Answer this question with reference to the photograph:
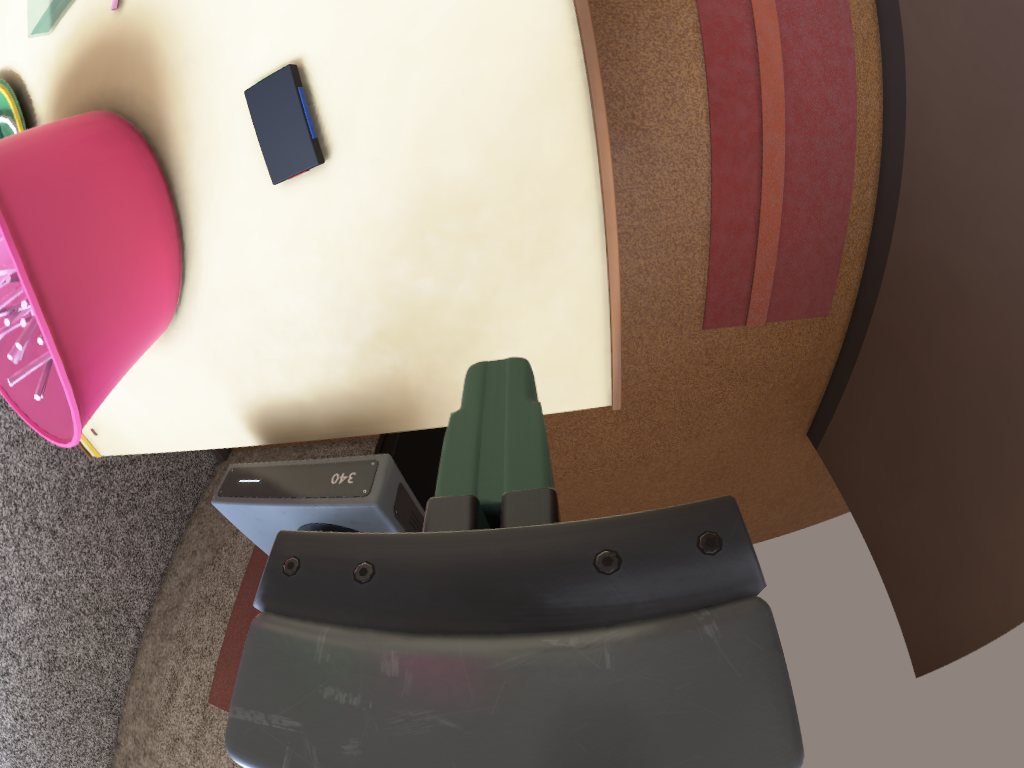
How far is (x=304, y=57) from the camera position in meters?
0.231

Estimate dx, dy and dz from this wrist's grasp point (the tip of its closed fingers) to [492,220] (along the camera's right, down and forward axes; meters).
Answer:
(-0.017, -0.164, 0.219)

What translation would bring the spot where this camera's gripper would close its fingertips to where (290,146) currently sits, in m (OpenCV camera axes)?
(-0.206, -0.229, 0.143)

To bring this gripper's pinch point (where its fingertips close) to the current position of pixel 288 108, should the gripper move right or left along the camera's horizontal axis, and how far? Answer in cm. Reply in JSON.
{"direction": "left", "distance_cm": 20.3}

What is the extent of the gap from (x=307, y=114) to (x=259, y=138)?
5.8 centimetres

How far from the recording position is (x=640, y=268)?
1136 mm

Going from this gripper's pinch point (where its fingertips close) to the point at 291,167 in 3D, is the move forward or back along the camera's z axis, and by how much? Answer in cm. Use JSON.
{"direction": "forward", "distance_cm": 15.6}

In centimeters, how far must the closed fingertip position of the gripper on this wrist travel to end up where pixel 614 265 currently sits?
28.8

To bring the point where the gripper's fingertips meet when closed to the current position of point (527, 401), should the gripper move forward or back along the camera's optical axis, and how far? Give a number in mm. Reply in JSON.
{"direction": "back", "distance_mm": 30}

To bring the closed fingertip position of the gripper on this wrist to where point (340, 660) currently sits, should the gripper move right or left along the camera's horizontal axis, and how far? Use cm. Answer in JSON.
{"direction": "left", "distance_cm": 2.7}

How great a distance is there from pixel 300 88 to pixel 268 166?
0.274 feet

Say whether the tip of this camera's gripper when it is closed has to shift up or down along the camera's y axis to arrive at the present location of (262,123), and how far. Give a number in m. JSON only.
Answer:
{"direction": "up", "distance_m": 0.255}

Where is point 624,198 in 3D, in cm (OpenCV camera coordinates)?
(32.4, -53.4, 99.8)

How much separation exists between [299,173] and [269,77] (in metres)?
0.107

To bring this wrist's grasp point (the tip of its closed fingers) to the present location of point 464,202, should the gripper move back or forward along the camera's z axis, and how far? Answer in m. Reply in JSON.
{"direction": "forward", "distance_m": 0.207}

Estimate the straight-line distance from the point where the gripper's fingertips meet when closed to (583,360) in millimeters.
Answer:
337

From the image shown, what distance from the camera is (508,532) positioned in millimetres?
65

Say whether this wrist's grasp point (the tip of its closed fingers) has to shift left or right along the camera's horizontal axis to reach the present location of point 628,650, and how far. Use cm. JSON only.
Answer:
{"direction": "right", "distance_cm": 1.8}

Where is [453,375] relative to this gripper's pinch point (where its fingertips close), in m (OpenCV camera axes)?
(-0.070, -0.017, 0.337)

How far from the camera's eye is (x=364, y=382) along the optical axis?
0.475 m
